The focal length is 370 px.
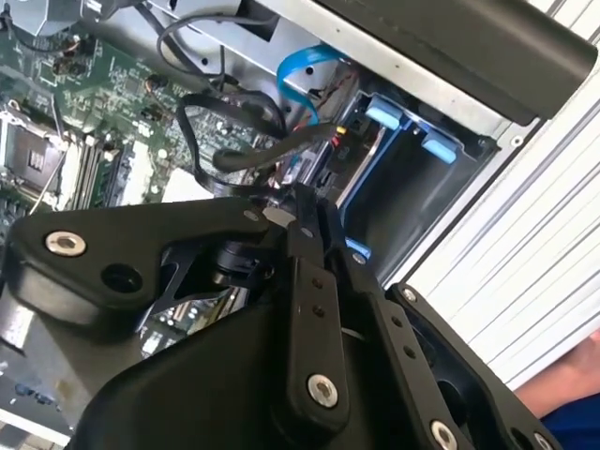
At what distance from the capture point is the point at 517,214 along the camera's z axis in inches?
13.57

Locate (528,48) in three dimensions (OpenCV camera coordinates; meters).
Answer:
(0.091, -0.069, 0.146)

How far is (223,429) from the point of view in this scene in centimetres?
5.9

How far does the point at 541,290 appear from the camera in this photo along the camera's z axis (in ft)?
1.23

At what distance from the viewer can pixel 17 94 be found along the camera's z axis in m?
0.34

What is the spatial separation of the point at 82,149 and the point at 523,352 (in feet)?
1.70

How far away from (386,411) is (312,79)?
19.8cm

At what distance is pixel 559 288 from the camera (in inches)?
14.63

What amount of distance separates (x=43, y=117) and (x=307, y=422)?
406 mm

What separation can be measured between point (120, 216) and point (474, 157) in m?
0.16

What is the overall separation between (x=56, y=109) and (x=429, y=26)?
343mm

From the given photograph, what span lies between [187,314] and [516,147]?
37.8 centimetres

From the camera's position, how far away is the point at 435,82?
154 mm

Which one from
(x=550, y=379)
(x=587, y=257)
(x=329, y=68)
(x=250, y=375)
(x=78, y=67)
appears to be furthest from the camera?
(x=550, y=379)

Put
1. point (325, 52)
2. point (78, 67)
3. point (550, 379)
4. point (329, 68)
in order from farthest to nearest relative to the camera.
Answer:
point (550, 379)
point (78, 67)
point (329, 68)
point (325, 52)

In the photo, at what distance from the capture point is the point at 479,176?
172 mm

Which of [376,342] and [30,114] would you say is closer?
[376,342]

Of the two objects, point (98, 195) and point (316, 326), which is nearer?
point (316, 326)

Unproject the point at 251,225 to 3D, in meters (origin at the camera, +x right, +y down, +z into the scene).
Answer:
(-0.014, 0.001, 0.109)

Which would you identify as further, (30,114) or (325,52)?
(30,114)

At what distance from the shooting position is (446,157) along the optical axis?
0.574 feet

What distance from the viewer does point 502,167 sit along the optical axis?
0.17m

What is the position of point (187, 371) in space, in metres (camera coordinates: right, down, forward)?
(-0.020, 0.026, 0.065)
